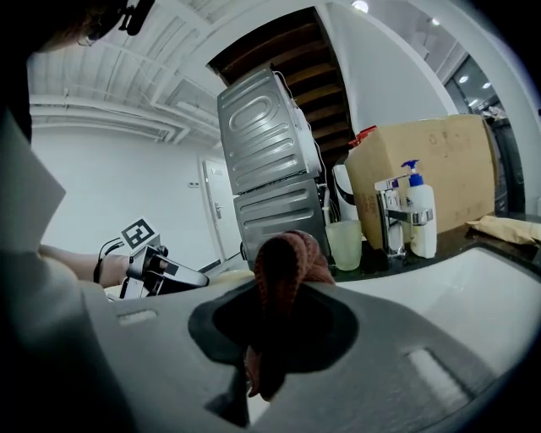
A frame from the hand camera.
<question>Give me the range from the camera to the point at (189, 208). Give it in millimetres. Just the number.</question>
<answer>1913</answer>
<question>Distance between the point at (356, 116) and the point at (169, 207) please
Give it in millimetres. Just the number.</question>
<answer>3054</answer>
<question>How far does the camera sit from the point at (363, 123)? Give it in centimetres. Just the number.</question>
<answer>128.9</answer>
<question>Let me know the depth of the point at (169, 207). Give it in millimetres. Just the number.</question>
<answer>1608</answer>
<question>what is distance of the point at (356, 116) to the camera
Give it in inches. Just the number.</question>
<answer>54.5</answer>
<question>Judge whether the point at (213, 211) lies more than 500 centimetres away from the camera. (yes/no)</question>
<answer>no</answer>
